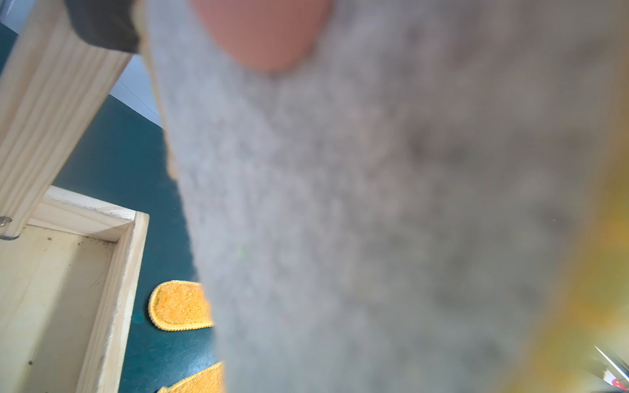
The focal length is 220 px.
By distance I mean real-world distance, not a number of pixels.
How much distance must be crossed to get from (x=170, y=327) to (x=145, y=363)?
38mm

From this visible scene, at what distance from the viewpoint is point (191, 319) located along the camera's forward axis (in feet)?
0.98

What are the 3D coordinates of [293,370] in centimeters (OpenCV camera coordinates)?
(-0.5, 4.7, 6.1)

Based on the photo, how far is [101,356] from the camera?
0.20 m

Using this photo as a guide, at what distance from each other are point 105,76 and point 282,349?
16.7cm

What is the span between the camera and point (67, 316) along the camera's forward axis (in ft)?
0.70

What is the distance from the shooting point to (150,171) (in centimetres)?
40.1

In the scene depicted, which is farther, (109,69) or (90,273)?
(90,273)

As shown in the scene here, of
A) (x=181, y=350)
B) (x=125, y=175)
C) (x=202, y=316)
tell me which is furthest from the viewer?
(x=125, y=175)

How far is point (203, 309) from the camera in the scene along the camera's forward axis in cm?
31.9

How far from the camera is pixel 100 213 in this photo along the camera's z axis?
247mm

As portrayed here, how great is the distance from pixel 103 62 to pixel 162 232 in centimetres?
28.5

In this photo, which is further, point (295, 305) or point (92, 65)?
point (92, 65)

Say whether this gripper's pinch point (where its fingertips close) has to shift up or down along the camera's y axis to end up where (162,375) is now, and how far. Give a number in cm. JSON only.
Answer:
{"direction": "down", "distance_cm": 14.4}

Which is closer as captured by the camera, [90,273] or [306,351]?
[306,351]

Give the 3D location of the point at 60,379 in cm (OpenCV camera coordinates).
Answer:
(-21.5, 15.3, 18.9)

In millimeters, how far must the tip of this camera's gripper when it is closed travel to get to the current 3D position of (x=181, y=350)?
276

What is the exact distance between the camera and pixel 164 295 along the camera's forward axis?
0.29 metres

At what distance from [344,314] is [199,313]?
338 millimetres

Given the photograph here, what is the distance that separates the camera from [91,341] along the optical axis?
0.21 metres

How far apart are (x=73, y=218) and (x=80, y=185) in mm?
82

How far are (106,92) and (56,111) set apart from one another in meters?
0.03

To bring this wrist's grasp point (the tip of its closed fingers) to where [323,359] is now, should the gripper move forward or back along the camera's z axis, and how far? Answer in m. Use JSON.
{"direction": "back", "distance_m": 0.042}

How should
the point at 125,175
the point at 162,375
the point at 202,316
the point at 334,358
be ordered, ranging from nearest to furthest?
the point at 334,358
the point at 162,375
the point at 202,316
the point at 125,175

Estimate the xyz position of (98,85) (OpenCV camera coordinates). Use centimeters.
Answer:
(-12.6, -5.8, 13.1)

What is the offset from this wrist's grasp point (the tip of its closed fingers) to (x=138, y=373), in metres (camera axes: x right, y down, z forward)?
(-0.181, 0.131, 0.136)

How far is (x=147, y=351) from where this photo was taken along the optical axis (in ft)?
0.81
